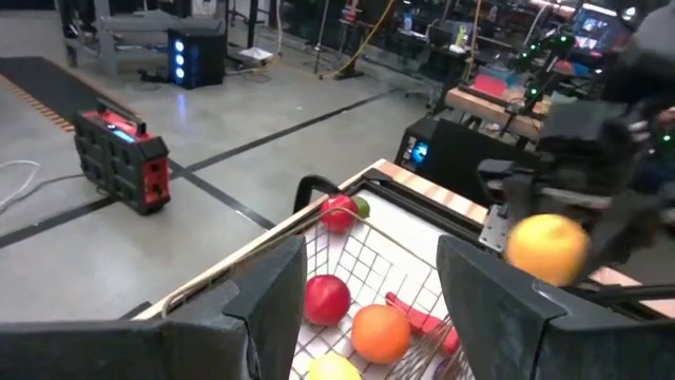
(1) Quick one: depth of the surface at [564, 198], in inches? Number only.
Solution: 12.3
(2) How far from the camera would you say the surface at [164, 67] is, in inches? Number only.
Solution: 133.0
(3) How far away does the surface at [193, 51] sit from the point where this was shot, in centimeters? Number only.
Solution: 317.0
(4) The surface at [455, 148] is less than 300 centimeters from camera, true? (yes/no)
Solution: yes
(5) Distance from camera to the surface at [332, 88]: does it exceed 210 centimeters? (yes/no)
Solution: yes
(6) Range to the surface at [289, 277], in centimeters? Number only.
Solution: 8.1
